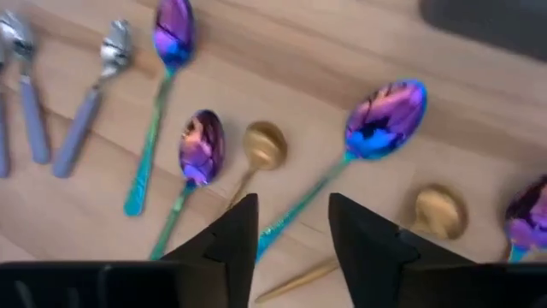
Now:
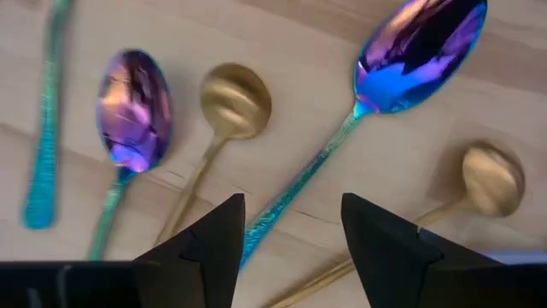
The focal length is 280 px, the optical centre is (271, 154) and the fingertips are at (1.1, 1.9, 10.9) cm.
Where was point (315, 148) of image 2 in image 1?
[316, 179]
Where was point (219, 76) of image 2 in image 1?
[255, 129]
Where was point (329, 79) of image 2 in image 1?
[329, 133]
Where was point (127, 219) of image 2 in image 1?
[186, 215]
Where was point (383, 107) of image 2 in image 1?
[363, 155]
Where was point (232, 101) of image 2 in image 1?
[262, 145]
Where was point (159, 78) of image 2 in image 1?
[219, 129]
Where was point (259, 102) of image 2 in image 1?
[279, 147]
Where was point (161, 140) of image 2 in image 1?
[216, 165]
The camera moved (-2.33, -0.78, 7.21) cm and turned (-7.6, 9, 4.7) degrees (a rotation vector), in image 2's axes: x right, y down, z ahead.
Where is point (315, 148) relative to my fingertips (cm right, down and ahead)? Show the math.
Match in image 1: (316, 179)
Lens distortion: small
Corrected for the turn = (316, 179) rotated by (7.6, -9, -4.7) degrees = (272, 140)
Parallax in x = 272 - 315 = -43 px
Pixels from centre = 272 - 271 = 1 px
Depth = (focal length * move right - pixels from centre * move ahead) / parallax = (280 * (-2.33) - 1 * 7.21) / (-43) = (-652.4 - 7.21) / (-43) = -659.61 / (-43) = 15.3 cm
Right of the camera = (x - centre x) * depth / focal length = (315 - 271) * 15.3 / 280 = 2.4 cm
Down from the camera = (y - centre y) * depth / focal length = (148 - 154) * 15.3 / 280 = -0.3 cm
Offset = (right, down, depth) - fingertips = (2.4, -0.3, 15.3) - (1.1, 1.9, 10.9) = (1.3, -2.2, 4.4) cm
Would closing now pinch that exact spot? no
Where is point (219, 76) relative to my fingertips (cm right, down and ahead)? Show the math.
Match in image 1: (255, 129)
Lens distortion: small
Corrected for the turn = (255, 129) rotated by (7.6, -9, -4.7) degrees = (206, 93)
Parallax in y = 93 - 76 = 17 px
Pixels from centre = 93 - 154 = -61 px
Depth = (focal length * move down - pixels from centre * move ahead) / parallax = (280 * (-0.78) - (-61) * 7.21) / 17 = (-218.4 - (-439.81)) / 17 = 221.41 / 17 = 13.0 cm
Right of the camera = (x - centre x) * depth / focal length = (219 - 271) * 13.0 / 280 = -2.4 cm
Down from the camera = (y - centre y) * depth / focal length = (76 - 154) * 13.0 / 280 = -3.6 cm
Offset = (right, down, depth) - fingertips = (-2.4, -3.6, 13.0) - (1.1, 1.9, 10.9) = (-3.5, -5.5, 2.1) cm
Would closing now pinch that exact spot? no
